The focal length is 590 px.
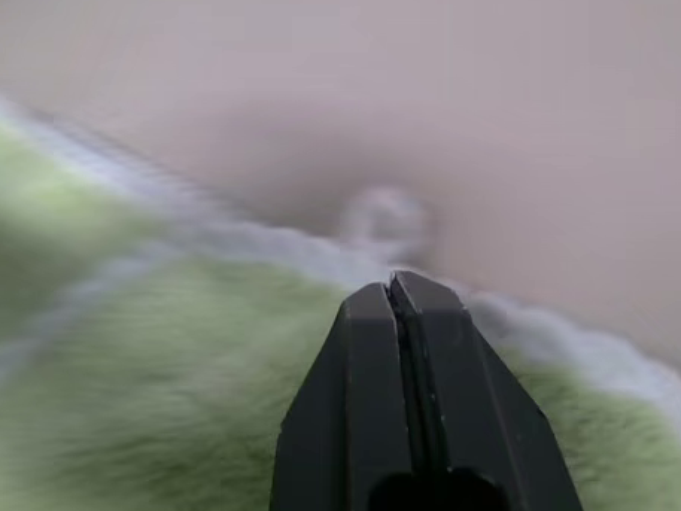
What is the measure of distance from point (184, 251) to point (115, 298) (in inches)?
0.70

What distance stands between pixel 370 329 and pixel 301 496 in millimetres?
24

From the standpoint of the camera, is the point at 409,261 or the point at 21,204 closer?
the point at 409,261

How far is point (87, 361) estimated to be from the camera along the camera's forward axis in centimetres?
11.1

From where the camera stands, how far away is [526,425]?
64 mm

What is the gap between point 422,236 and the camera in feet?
0.41

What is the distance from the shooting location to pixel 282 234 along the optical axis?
12.7 centimetres

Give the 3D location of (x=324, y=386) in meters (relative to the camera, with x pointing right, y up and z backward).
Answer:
(-0.002, -0.016, -0.069)

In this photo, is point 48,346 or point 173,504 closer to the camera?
point 173,504

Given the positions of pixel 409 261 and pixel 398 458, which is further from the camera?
pixel 409 261

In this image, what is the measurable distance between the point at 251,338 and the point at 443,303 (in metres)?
0.04

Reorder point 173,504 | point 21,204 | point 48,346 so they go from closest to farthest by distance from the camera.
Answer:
1. point 173,504
2. point 48,346
3. point 21,204

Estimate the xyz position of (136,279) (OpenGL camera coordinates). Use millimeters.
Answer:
(-44, -5, -127)

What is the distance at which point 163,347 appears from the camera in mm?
108

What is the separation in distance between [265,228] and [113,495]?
0.06m

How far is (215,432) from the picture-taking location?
0.295ft

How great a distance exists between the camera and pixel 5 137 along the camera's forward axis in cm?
20.9

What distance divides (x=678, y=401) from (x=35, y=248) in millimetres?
145

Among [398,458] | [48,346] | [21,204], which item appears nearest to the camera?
[398,458]

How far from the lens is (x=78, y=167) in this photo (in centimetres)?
18.3

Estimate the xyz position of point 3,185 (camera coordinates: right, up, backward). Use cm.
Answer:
(-10.5, 2.2, -18.1)

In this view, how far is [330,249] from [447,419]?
0.06 metres

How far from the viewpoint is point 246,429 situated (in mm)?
89
